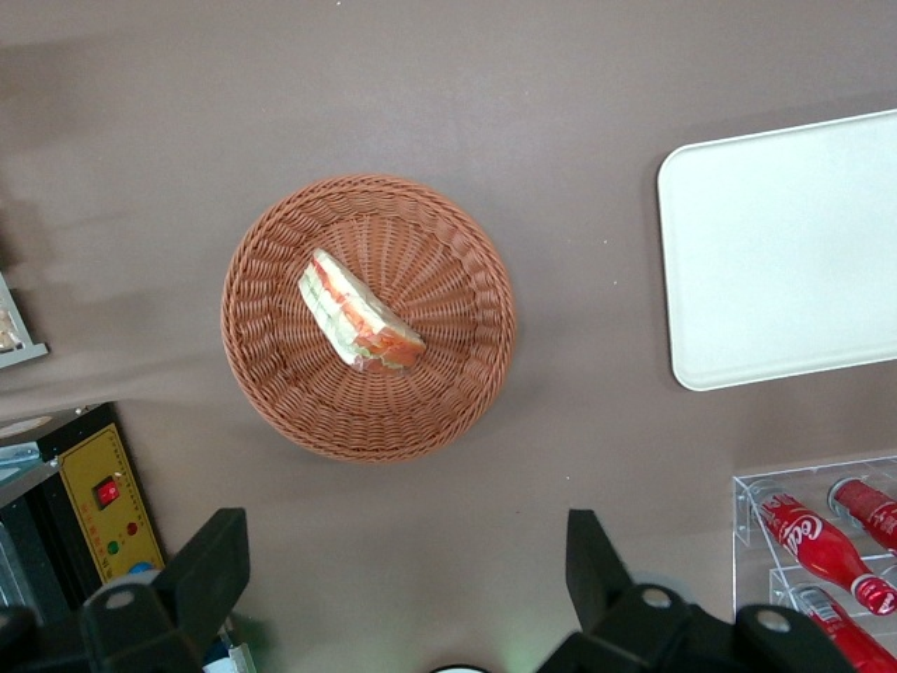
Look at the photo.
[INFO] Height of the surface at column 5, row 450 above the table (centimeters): 12.4
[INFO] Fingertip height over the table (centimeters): 44.0
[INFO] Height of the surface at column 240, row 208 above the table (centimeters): 0.0
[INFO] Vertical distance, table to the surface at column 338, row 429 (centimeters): 3.6
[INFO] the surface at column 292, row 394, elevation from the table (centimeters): 2.6
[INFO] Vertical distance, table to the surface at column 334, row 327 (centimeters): 10.3
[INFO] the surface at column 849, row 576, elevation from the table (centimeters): 14.1
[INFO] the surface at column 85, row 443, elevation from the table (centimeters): 6.8
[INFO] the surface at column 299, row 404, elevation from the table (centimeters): 3.0
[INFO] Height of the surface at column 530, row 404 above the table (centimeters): 0.0
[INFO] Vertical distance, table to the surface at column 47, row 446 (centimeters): 11.3
